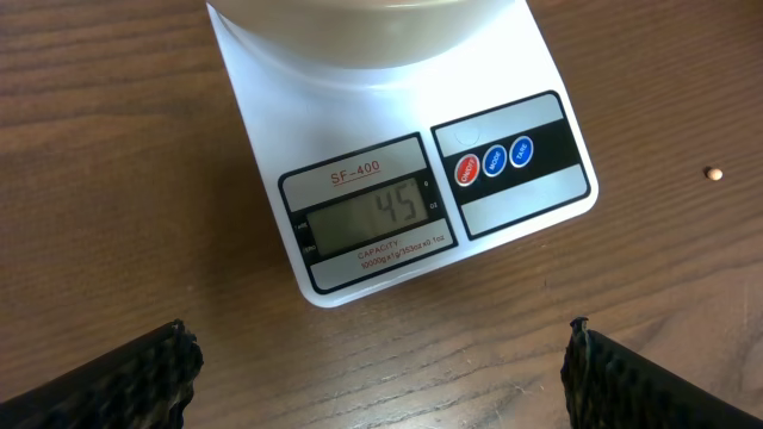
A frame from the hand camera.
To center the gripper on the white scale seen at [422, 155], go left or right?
right
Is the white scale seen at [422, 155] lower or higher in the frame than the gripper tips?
higher
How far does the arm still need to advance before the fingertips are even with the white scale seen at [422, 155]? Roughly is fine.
10 cm
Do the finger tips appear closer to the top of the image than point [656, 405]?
yes
